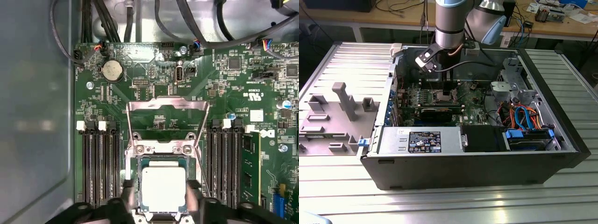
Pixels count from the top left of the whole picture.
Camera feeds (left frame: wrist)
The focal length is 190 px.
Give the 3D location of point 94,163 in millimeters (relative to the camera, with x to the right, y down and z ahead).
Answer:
(-55, 49, 185)

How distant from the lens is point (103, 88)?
0.19 metres

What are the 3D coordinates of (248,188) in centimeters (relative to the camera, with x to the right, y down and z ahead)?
(9.0, 6.7, 16.6)

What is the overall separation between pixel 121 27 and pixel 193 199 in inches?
7.26

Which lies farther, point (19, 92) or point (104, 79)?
point (104, 79)

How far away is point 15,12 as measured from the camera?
4.37 inches

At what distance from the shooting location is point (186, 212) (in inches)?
7.09

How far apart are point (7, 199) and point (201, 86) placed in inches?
6.90

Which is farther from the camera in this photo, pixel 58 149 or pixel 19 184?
pixel 58 149

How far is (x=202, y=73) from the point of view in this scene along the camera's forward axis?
0.19 m

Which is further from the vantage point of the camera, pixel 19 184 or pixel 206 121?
pixel 206 121

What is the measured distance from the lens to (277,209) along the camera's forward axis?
0.590 ft

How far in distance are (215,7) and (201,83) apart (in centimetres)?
8.8

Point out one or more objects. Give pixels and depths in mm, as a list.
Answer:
- cpu cover [167,104]: 189 mm
- green motherboard [234,88]: 186 mm

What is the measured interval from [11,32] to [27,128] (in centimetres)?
5.9

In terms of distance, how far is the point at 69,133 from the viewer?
0.18 meters

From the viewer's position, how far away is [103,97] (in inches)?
7.41

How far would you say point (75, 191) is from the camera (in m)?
0.19
